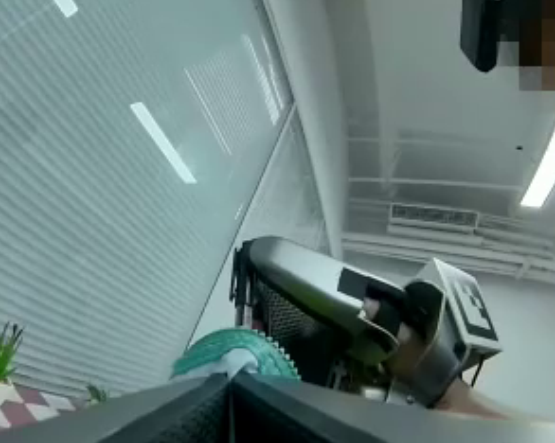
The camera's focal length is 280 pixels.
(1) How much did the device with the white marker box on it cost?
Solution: The photo doesn't show what that device cost, so I can't tell.
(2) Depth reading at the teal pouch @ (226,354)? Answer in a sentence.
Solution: The teal pouch @ (226,354) has a depth from the camera of 11 cm.
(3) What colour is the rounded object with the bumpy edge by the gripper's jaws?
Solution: It is teal green.
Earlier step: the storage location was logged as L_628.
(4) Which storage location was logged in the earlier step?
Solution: The storage location logged was L_628.
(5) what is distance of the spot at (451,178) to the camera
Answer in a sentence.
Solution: The depth of the spot at (451,178) is 270 cm.
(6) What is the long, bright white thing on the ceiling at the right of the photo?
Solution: It is a ceiling light.
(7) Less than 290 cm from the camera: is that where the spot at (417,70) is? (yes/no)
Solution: Yes.
